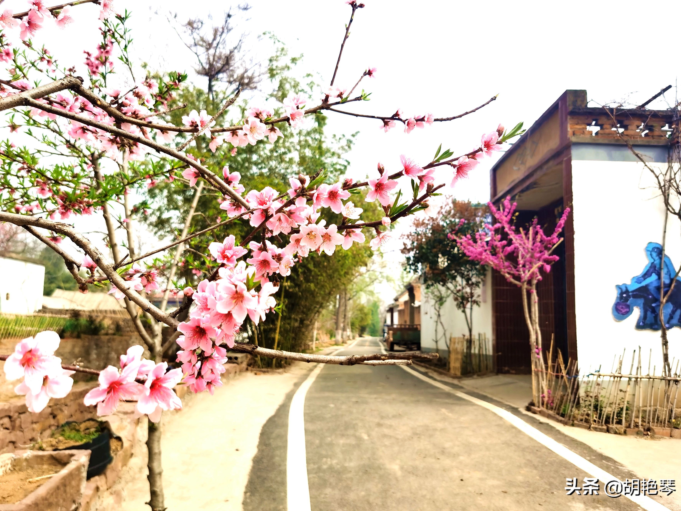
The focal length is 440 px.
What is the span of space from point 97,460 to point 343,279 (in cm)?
877

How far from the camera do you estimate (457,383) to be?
991cm

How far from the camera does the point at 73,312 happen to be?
8.72 meters

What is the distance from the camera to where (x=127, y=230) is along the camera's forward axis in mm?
4040

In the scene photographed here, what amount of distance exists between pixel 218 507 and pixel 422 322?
17447 millimetres

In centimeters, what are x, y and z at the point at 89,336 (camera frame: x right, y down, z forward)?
(-459, 148, 805)

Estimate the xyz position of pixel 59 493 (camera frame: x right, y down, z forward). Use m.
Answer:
(-1.77, 1.50, 2.77)

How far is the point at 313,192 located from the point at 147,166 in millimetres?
3975

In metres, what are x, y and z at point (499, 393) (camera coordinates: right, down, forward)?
(3.02, 2.62, 8.33)

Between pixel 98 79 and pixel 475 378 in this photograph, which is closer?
pixel 98 79

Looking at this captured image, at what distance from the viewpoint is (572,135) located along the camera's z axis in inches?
271

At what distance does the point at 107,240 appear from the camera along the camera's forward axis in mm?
4310

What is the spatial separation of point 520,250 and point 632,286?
1658 millimetres

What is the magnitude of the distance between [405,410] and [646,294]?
3963mm

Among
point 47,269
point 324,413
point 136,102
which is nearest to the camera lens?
point 136,102

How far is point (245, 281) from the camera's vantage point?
117cm

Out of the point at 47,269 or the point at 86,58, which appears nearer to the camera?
the point at 86,58

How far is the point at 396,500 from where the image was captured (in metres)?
3.70

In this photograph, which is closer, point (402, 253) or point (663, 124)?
point (663, 124)

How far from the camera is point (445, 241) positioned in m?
11.6

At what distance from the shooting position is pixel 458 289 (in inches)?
475

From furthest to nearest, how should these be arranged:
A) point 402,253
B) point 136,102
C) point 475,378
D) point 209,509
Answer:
point 402,253 → point 475,378 → point 209,509 → point 136,102

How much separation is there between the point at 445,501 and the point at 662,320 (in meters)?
4.73
